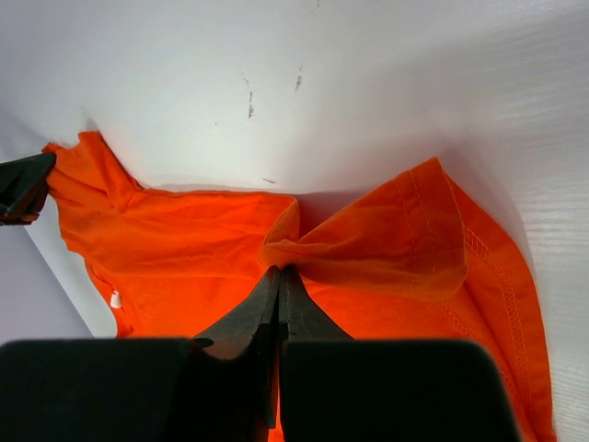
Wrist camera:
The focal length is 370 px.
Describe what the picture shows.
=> A black gripper pinches a piece of bright orange-red fabric on a white surface, with another dark gripper-like object touching the fabric at the left edge.
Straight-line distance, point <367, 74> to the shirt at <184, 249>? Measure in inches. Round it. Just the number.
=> 10
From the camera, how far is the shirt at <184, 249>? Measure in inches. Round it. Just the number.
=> 14
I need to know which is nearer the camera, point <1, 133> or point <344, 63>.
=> point <344, 63>
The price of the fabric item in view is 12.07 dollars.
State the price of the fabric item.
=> The fabric item costs 12.07 dollars.
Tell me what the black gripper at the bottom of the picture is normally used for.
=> It is normally used for grasping and moving objects.
